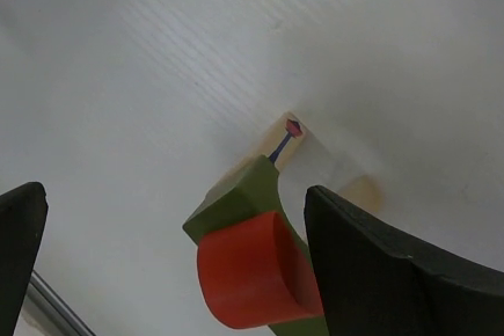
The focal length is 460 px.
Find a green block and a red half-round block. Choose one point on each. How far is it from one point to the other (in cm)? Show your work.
Green block: pixel (246, 195), depth ≈ 14.7 cm
Red half-round block: pixel (256, 279), depth ≈ 13.6 cm
Gap across the image ≈ 2.4 cm
Depth gap = 14.7 - 13.6 = 1.1 cm
Total distance = sqrt(gap across the image^2 + depth gap^2) = sqrt(2.4^2 + 1.1^2) = 2.6 cm
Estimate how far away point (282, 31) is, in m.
0.21
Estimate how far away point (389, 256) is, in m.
0.09
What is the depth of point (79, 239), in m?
0.33
